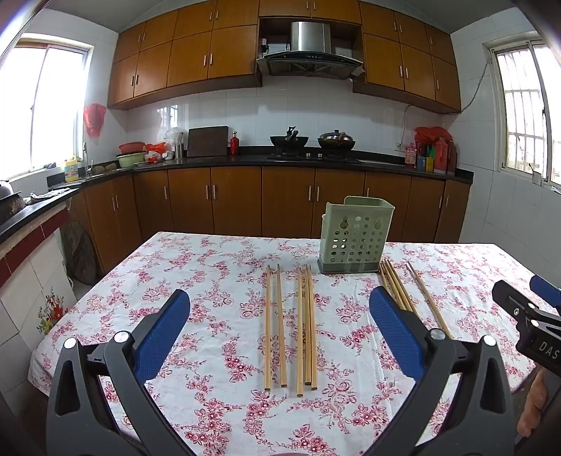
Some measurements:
Please report the distance between the lens and the holder seen at (354, 242). 0.39 meters.
does the spot at (315, 123) sit closer to the lens than the spot at (341, 331) does
Return a boolean. False
What depth does the camera see the spot at (459, 198) at? 1.47 meters.
In the actual world, the spot at (403, 381) is how far from the spot at (153, 100)? 2.64 meters.
In the actual world, the spot at (173, 160) is how far from the holder seen at (354, 242)? 1.89 meters.
The spot at (403, 381) vs the spot at (180, 190): is the first one nearer the camera? Return a boolean. True
Depth estimate for the spot at (173, 160), please. 1.76 meters.
